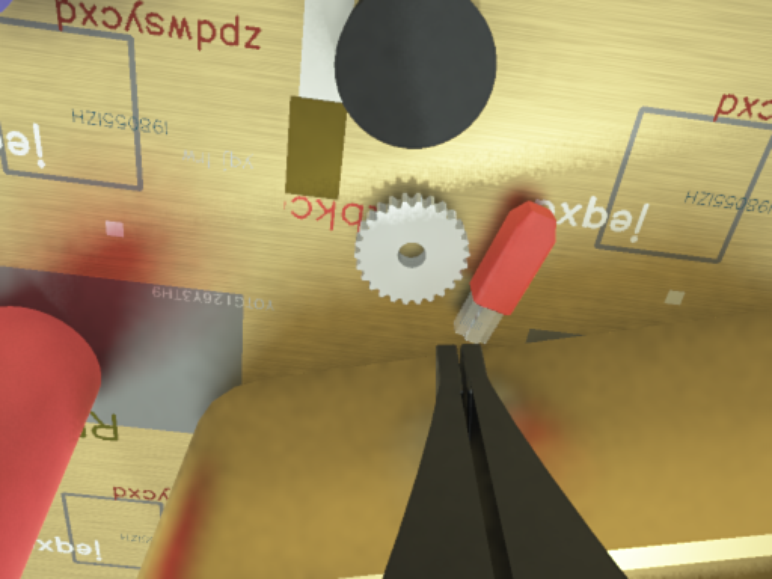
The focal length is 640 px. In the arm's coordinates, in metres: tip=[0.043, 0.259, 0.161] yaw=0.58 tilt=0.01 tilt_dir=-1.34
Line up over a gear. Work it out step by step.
Gear: at (412, 228)
Spot straight below the gripper: (441, 259)
Error right in the picture ≈ -0.010 m
Error up in the picture ≈ 0.011 m
Picture right, in the arm's axes = (cos(yaw), sin(yaw)) = (cos(0.58), sin(0.58)) = (0.836, 0.548)
Picture up, in the arm's axes = (-sin(yaw), cos(yaw)) = (-0.548, 0.836)
Move = error right · picture right + error up · picture up = -0.010 · (0.836, 0.548) + 0.011 · (-0.548, 0.836) = (-0.014, 0.004) m
Goal = tip + move = (0.043, 0.259) + (-0.014, 0.004) = (0.029, 0.263) m
Distance to move = √((-0.014)² + 0.004²) = 0.015 m
Already lined up (within 0.02 m)? 0.015 < 0.02, so yes
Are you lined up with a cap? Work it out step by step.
Cap: at (415, 70)
Spot straight below the gripper: (441, 259)
Error right in the picture ≈ -0.009 m
Error up in the picture ≈ 0.062 m
Picture right, in the arm's axes = (cos(yaw), sin(yaw)) = (cos(0.58), sin(0.58)) = (0.836, 0.548)
Picture up, in the arm's axes = (-sin(yaw), cos(yaw)) = (-0.548, 0.836)
Move = error right · picture right + error up · picture up = -0.009 · (0.836, 0.548) + 0.062 · (-0.548, 0.836) = (-0.041, 0.047) m
Goal = tip + move = (0.043, 0.259) + (-0.041, 0.047) = (0.002, 0.306) m
Distance to move = √((-0.041)² + 0.047²) = 0.062 m
Lined up (within 0.02 m)? 0.062 ≥ 0.02, so no
